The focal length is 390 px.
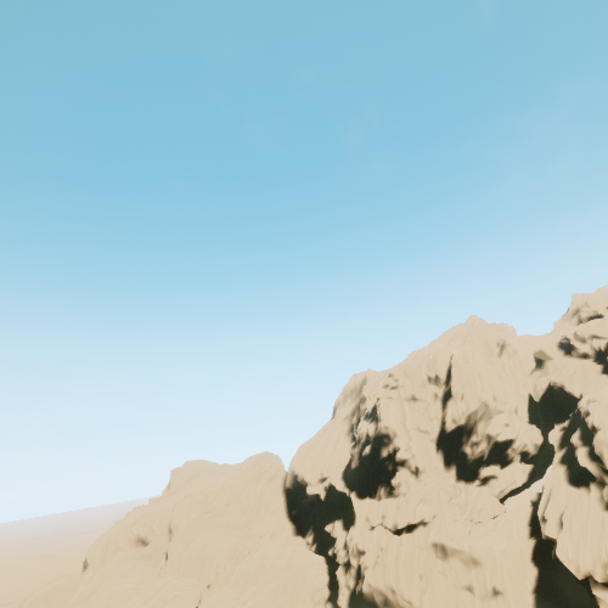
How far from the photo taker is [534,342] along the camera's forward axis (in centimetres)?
7468

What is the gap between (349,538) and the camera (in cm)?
5073

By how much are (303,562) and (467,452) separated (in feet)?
95.3

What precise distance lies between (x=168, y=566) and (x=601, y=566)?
183ft

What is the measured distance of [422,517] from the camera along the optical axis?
151ft

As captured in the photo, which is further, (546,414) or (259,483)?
(259,483)

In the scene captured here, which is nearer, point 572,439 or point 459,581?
point 459,581

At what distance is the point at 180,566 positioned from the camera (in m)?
58.3

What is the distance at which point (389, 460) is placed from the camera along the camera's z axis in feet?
168

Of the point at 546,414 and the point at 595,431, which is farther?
the point at 546,414

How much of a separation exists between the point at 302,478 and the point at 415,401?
29.3 metres

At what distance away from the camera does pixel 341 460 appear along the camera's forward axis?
65177mm

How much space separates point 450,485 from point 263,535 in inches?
1338

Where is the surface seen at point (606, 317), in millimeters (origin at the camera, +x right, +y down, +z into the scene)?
(44471, 2360, 57630)

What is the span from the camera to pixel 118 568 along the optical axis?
60.2 m

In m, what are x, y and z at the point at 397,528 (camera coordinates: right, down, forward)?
(11.19, 27.20, 46.46)

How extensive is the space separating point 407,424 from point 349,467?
13445mm

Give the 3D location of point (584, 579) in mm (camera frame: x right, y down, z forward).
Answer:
(25220, 24956, 34871)

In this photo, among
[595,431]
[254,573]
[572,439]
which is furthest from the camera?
[254,573]

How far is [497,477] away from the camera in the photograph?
177ft

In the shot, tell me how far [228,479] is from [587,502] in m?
57.8

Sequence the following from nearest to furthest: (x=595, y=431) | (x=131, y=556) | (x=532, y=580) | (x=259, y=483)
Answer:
1. (x=532, y=580)
2. (x=595, y=431)
3. (x=131, y=556)
4. (x=259, y=483)

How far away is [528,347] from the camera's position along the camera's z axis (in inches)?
2719
